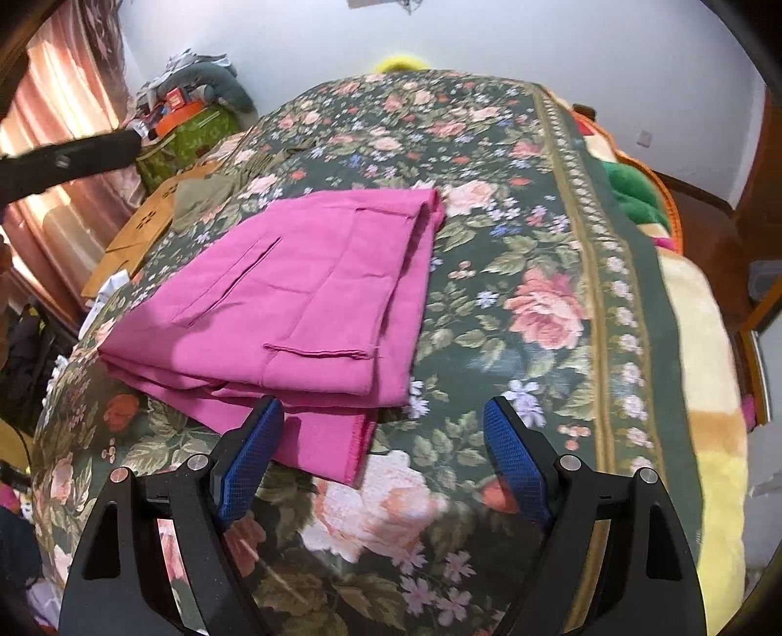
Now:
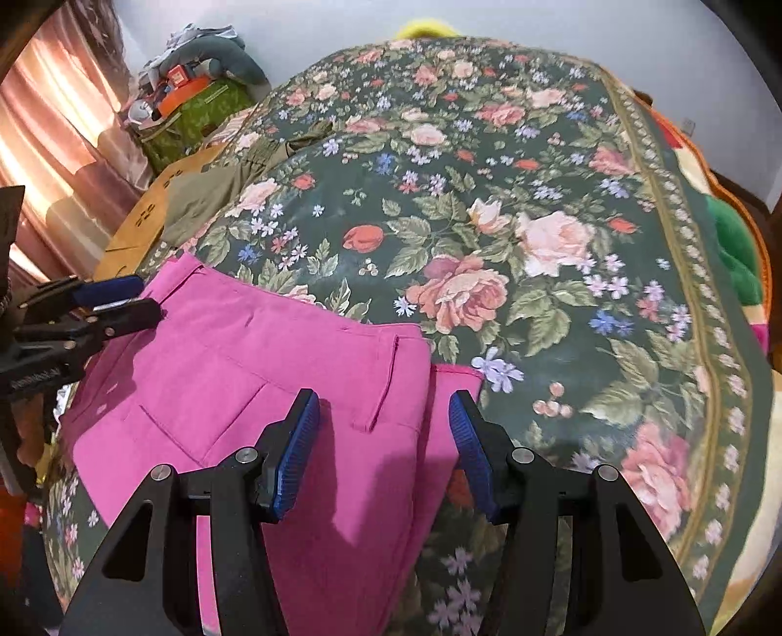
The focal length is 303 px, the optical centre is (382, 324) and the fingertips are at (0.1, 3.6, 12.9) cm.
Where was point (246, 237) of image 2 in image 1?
[254, 210]
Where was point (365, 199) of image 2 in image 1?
[340, 183]
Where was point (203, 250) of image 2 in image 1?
[219, 221]
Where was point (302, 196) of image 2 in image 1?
[296, 183]
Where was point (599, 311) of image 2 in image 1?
[496, 226]
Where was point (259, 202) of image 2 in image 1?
[265, 188]
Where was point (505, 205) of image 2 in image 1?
[437, 181]
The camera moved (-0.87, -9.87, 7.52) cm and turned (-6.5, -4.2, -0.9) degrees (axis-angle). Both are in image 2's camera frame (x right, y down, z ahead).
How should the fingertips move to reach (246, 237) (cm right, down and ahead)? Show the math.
Same point in image 1: (254, 210)
Lens distortion: too large to triangulate
Depth ≈ 23.5 cm
Right of the camera ≈ -11.8 cm
Down from the camera ≈ -7.6 cm
From the fingertips = (right, down, depth) - fingertips = (-11.8, -7.6, 23.5) - (0.1, 3.6, 12.9) = (-11.9, -11.2, 10.6) cm
Between the fingers? no
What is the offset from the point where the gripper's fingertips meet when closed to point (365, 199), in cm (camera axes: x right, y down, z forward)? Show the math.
Same point in image 1: (340, 183)
Lens distortion: too large to triangulate
Depth ≈ 22.4 cm
Right of the camera ≈ -1.3 cm
Down from the camera ≈ -9.8 cm
From the fingertips = (right, down, depth) - fingertips = (-1.3, -9.8, 22.4) - (0.1, 3.6, 12.9) = (-1.4, -13.4, 9.5) cm
Between the fingers? no
